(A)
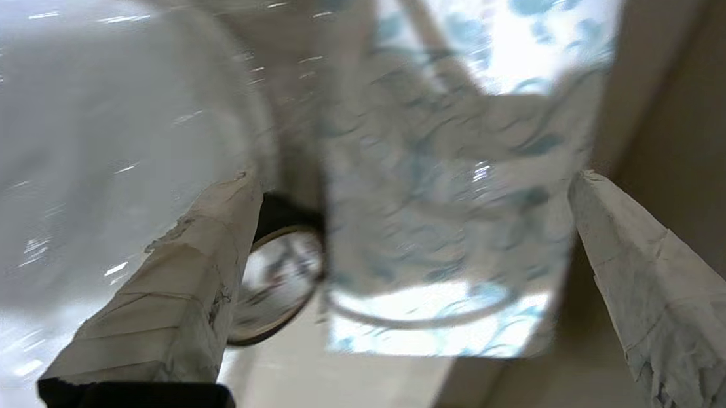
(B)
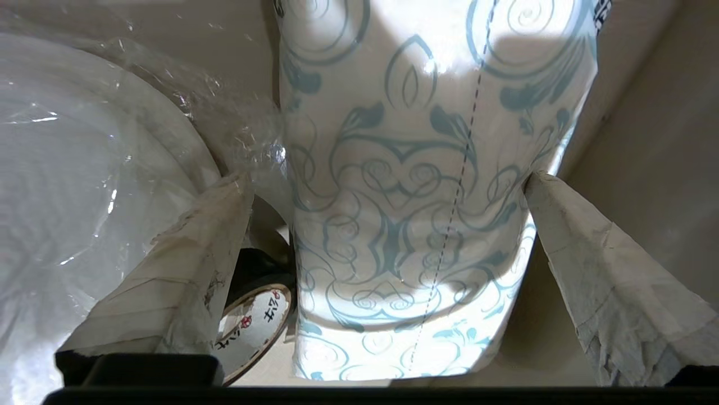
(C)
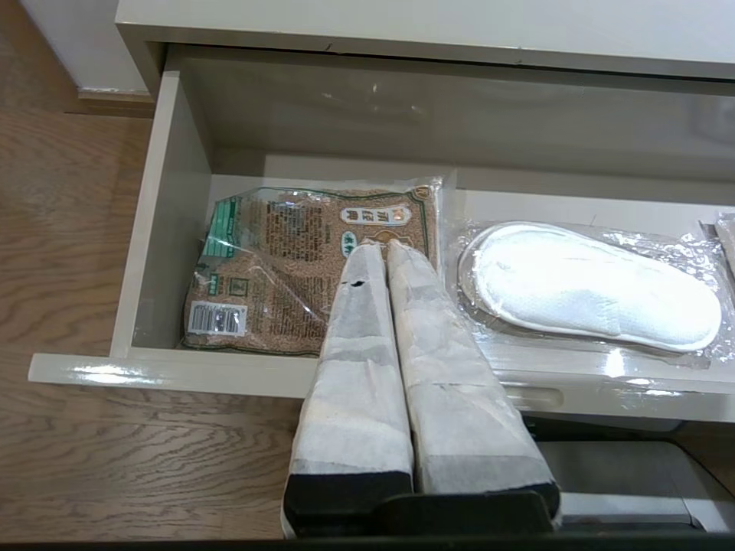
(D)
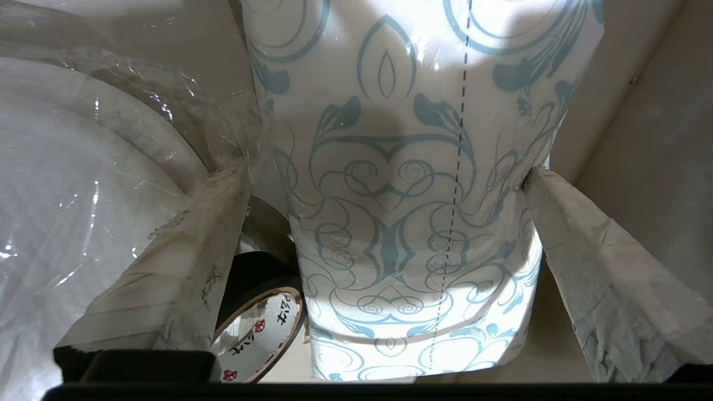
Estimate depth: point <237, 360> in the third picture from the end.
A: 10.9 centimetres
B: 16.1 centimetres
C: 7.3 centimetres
B
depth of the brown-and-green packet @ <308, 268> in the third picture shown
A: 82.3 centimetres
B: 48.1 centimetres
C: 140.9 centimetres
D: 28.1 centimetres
B
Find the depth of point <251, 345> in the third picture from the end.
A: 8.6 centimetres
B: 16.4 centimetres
B
